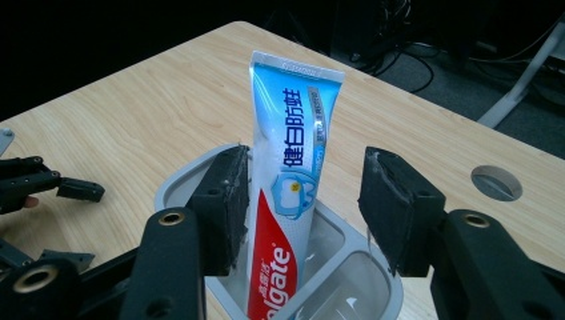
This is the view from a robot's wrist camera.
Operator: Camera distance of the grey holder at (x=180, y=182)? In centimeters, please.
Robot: Around 19.6 centimeters.
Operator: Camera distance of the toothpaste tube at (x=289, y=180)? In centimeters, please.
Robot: 15.3 centimeters or so.
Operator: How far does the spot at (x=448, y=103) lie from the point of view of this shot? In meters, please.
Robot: About 1.402 meters.
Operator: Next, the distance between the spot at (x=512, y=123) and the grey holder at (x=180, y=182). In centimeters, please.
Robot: About 158.6 centimeters.
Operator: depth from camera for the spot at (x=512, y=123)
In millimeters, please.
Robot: The depth is 1307 millimeters.
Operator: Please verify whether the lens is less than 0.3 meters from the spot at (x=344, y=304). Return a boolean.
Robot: True
